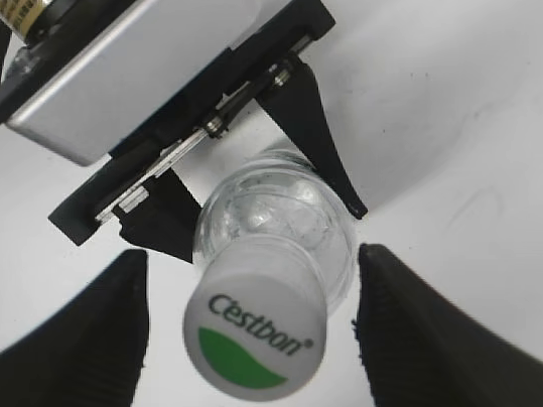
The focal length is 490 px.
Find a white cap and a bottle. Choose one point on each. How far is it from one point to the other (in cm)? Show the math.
White cap: at (257, 311), depth ≈ 10.6 cm
Bottle: at (274, 252), depth ≈ 11.6 cm
Difference in the image plane ≈ 1.2 cm
Depth difference = 11.6 - 10.6 = 1.0 cm
Total distance = sqrt(difference in the image plane^2 + depth difference^2) = sqrt(1.2^2 + 1.0^2) = 1.6 cm
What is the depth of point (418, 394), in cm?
8.2
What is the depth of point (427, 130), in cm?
26.6
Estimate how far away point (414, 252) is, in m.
0.28
